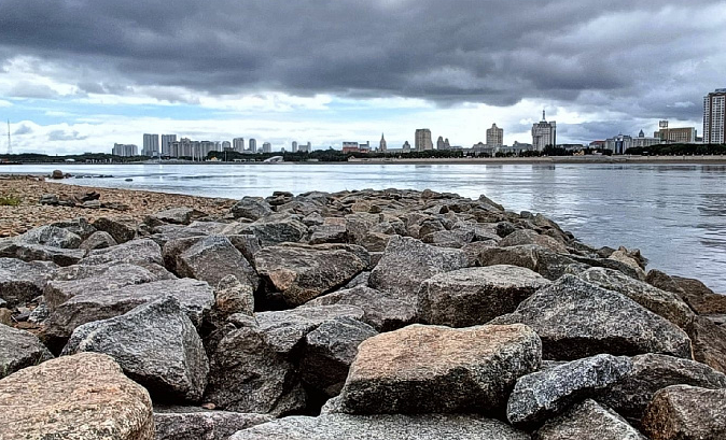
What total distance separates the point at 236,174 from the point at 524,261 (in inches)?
2486

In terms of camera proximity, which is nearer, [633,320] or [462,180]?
[633,320]

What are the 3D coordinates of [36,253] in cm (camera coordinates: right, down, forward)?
(-359, 37, 741)

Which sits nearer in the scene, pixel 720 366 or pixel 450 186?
pixel 720 366

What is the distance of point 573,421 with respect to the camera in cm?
268

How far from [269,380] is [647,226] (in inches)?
711

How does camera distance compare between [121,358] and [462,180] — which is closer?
[121,358]

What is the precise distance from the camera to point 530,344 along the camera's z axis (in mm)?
3056

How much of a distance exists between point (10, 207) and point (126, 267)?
13107mm

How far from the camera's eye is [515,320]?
12.8 ft

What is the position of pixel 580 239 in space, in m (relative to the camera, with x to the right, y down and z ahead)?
(5.71, 0.52, 16.96)

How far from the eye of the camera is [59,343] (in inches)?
173

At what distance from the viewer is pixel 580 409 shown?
2.73m

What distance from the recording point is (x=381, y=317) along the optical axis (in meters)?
4.67

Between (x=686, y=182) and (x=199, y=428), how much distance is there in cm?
4885

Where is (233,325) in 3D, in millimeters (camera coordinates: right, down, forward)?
(-808, 667, 4176)

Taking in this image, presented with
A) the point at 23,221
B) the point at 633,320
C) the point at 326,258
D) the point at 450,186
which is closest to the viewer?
the point at 633,320

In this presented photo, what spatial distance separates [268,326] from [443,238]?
6.35 metres

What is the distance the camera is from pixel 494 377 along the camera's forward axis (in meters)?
2.90

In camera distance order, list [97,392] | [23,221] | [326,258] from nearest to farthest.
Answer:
[97,392] → [326,258] → [23,221]

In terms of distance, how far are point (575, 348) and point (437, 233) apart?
6973 millimetres

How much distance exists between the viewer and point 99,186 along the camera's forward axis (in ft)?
111

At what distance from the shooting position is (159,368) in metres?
3.23
